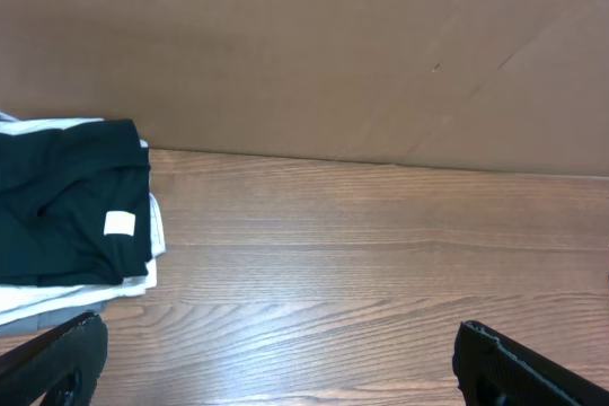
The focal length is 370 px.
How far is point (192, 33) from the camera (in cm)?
39.5
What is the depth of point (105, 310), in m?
0.485
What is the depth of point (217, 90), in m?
0.485
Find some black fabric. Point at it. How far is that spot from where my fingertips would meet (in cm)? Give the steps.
Where the fingertips would meet: pixel (278, 333), depth ≈ 9.5 cm
Black fabric: pixel (41, 181), depth ≈ 41.9 cm
Forward = object depth - fingertip depth = 41.9 - 9.5 = 32.4 cm
Right of the fingertips ≈ -27.7 cm
Down from the fingertips ≈ -6.0 cm
Straight-line distance = sqrt(forward^2 + right^2 + down^2) = sqrt(32.4^2 + (-27.7)^2 + (-6.0)^2) = 43.0 cm
